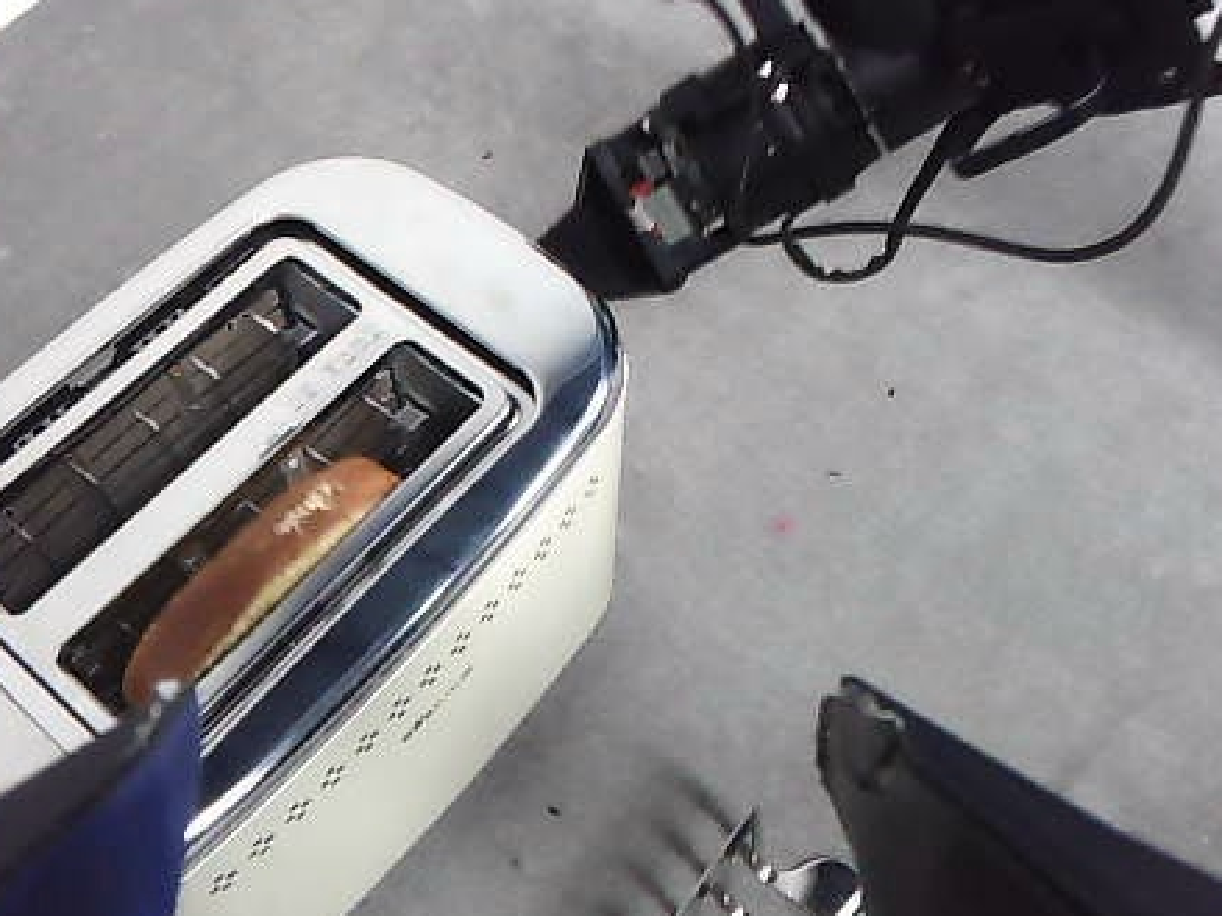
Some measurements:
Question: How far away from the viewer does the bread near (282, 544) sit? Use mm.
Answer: Approx. 365 mm

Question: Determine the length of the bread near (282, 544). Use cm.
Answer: Approx. 9.7 cm

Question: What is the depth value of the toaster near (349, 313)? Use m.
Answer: Approx. 0.408 m

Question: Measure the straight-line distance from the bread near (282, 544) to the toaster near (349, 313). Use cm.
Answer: Approx. 8.5 cm

